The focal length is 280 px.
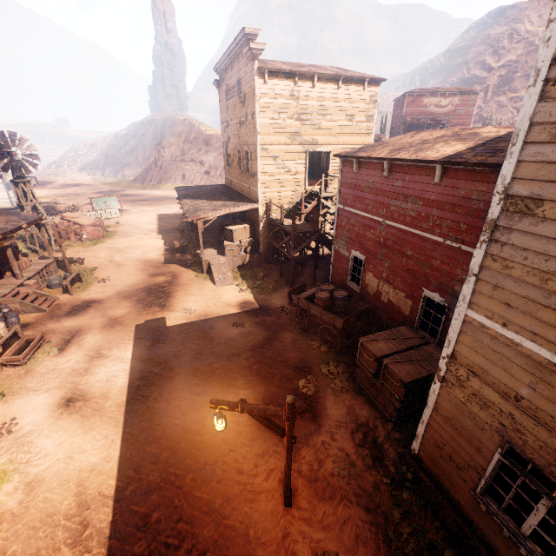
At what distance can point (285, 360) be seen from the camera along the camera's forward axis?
424 inches

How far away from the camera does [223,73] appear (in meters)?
20.3

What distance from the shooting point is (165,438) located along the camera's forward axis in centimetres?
794

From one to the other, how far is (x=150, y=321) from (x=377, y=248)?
35.0 feet

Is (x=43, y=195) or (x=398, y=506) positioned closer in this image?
(x=398, y=506)

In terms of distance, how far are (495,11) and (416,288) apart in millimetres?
98904

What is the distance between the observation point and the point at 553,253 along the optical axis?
346 cm

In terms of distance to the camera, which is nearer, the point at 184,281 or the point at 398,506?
the point at 398,506

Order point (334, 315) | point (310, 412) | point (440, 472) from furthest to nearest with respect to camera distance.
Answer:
point (334, 315)
point (310, 412)
point (440, 472)

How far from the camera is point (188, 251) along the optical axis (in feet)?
71.4

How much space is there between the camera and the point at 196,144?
2242 inches

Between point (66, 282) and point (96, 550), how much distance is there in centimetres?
1318

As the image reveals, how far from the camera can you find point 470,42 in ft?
220

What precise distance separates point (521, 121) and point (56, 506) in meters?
11.4

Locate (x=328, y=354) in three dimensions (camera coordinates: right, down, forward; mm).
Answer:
(2024, 3062, 11070)

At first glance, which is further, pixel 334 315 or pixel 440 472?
pixel 334 315

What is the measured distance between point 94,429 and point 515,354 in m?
10.3

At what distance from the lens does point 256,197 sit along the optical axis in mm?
17609

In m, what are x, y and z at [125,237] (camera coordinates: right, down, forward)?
(-13.75, -3.64, 25.08)

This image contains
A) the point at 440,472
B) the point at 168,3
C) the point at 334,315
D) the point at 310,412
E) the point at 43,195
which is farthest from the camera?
the point at 168,3

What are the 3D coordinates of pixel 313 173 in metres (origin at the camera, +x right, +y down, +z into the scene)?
(3.14, -9.34, 24.80)

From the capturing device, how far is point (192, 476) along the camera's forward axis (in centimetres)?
702

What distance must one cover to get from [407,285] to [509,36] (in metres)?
85.6
